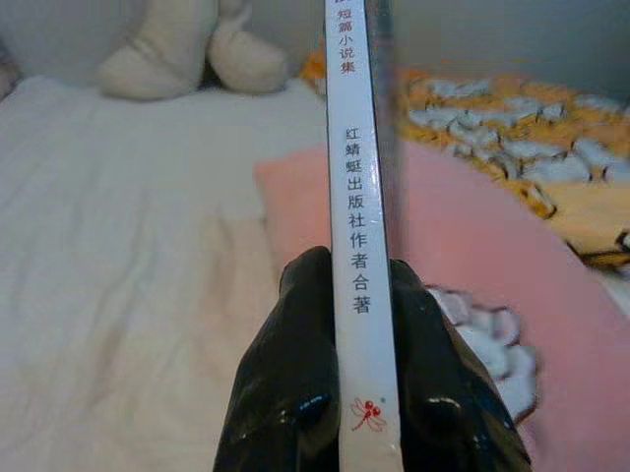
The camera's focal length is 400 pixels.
camera-to-spot at pixel x=100, y=394 minus camera-to-spot at pixel x=335, y=90?
About 22.0cm.
Checking: how far is the spot at pixel x=365, y=386 from my camera right now?
About 6.2cm.
How far away does the spot at pixel x=478, y=194 sit from the point where this was shot?
About 34.0cm.
The spot at pixel x=149, y=411 is how far from the camera?
About 29.7cm.
How far is the spot at pixel x=327, y=294 from where the picture was taken?
About 7.5cm.
Along the viewing direction, how far away is the spot at pixel x=342, y=159?
About 8.0cm.
